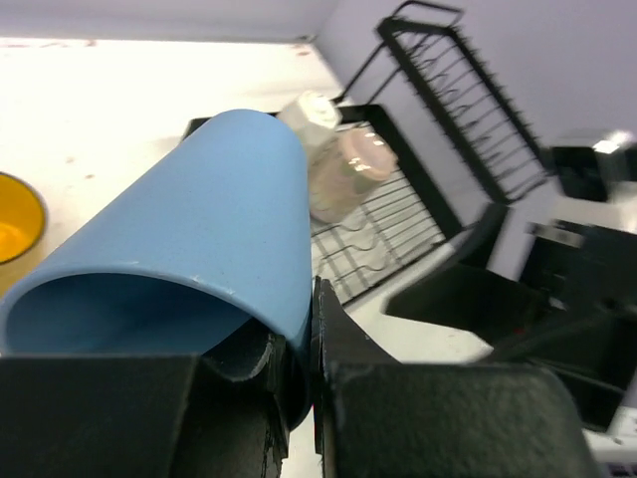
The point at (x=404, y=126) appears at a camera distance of 80 cm.
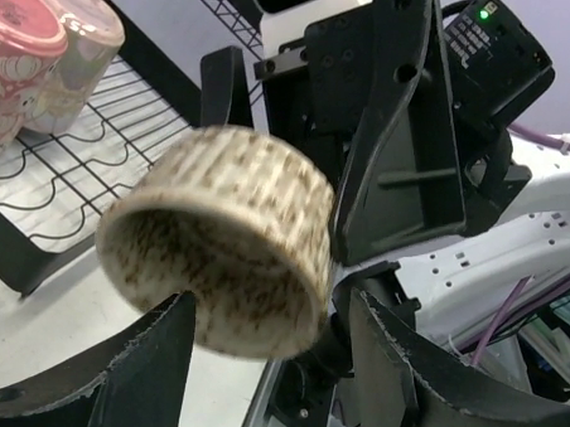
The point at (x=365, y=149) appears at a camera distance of 17 cm.
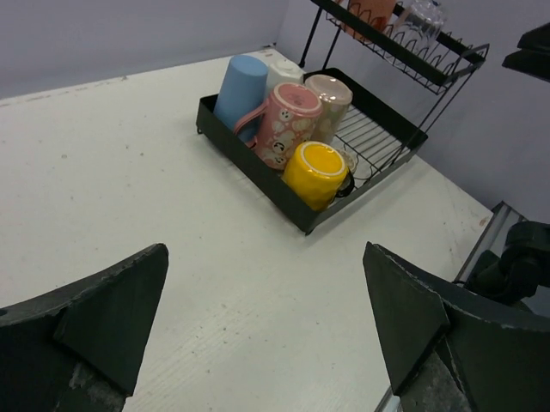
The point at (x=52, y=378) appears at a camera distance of 8 cm.
